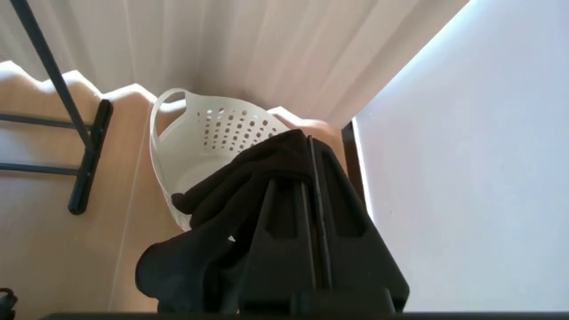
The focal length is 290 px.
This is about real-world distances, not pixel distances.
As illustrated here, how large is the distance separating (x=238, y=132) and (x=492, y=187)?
0.717m

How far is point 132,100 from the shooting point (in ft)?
3.336

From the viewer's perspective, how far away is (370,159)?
1.070m

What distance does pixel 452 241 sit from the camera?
28.12 inches

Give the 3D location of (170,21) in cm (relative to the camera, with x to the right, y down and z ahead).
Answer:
(-32.3, -40.2, 82.6)

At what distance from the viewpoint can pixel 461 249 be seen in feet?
2.249

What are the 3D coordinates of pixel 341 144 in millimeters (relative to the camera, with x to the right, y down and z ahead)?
(269, -71, 1286)

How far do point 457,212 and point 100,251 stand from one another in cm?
96.3

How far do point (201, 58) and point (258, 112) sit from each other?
28.2 centimetres

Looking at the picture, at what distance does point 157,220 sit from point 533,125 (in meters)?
0.978

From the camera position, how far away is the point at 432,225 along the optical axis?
0.776m

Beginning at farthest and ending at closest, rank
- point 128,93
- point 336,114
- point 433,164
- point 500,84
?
point 336,114 → point 128,93 → point 433,164 → point 500,84

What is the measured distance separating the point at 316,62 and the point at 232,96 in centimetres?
36.0

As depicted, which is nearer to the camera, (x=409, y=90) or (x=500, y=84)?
(x=500, y=84)

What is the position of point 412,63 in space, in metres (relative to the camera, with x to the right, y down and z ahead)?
(0.408, -0.301, 0.886)

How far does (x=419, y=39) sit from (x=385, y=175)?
0.442 m

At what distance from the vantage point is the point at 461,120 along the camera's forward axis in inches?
28.38

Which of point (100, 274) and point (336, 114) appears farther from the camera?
point (336, 114)

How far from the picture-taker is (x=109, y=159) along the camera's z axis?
2.979ft

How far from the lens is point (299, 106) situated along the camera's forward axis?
1264 millimetres

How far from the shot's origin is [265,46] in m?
0.946

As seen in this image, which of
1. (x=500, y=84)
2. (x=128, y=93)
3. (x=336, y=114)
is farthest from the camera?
(x=336, y=114)
